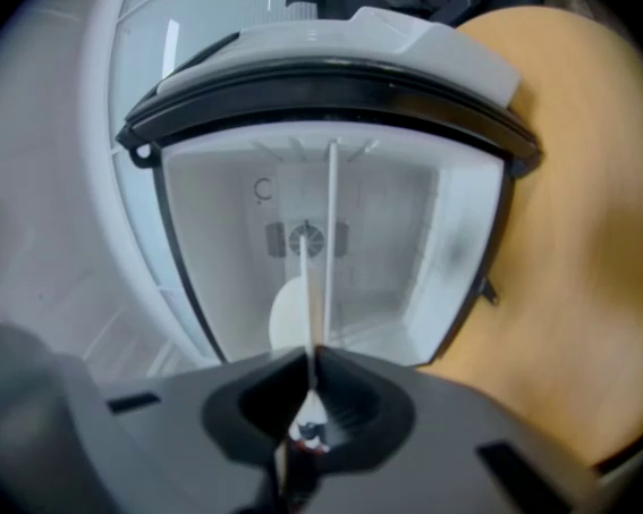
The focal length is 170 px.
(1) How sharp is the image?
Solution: Somewhat soft and blurry.
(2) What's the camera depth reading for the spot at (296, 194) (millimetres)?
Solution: 339 millimeters
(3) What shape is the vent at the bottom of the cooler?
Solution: The vent is round.
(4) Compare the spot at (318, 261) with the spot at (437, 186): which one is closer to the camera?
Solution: the spot at (437, 186)
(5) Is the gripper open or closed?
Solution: The gripper looks closed on a thin, pale object.
